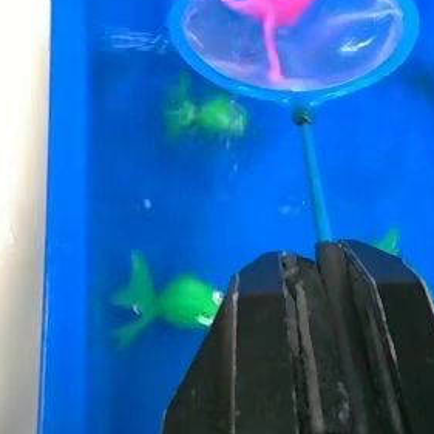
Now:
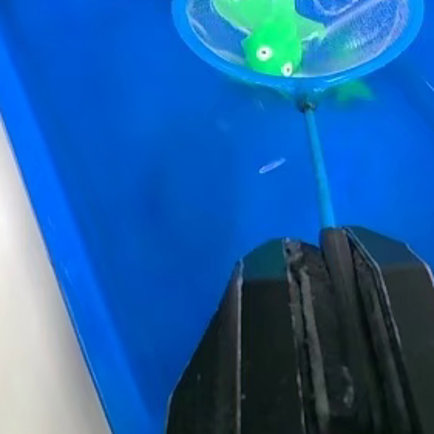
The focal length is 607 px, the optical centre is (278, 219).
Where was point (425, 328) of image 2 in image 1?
on the gripper
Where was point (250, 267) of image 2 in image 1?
on the gripper
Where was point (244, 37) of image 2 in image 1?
moved
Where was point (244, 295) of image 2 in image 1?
on the gripper
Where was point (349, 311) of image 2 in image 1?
on the gripper
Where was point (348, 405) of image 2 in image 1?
on the gripper
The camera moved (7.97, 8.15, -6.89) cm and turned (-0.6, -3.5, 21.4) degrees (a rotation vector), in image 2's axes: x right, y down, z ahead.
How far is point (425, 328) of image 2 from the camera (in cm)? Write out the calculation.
Same point in image 1: it moves with the camera, so can't triangulate
Estimated depth ≈ 6.5 cm
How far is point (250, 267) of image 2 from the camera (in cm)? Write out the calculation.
Same point in image 1: it moves with the camera, so can't triangulate
Estimated depth ≈ 7.6 cm
